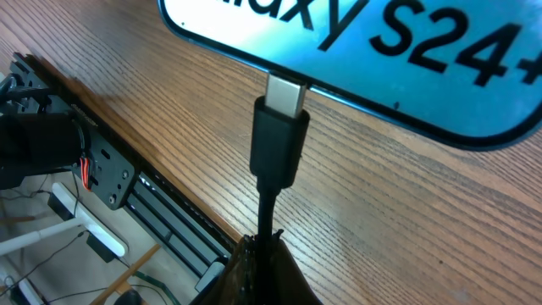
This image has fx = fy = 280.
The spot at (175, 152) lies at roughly 310 mm from the camera.
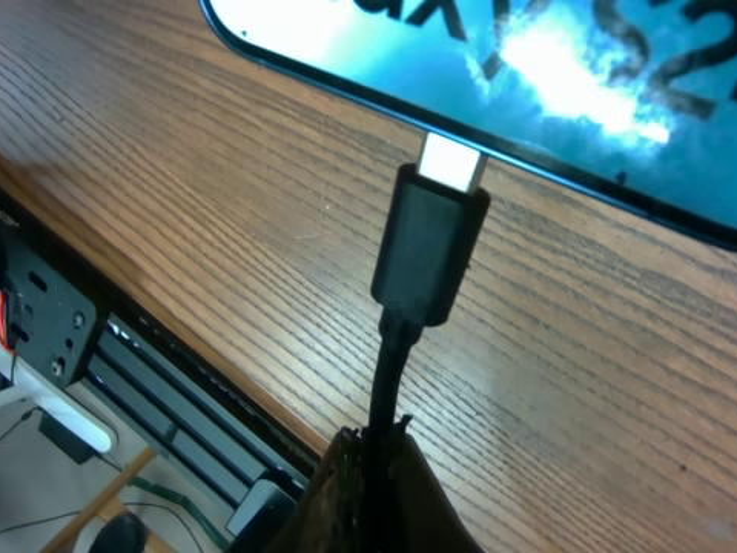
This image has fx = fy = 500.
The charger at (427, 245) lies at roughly 78 mm from the camera.
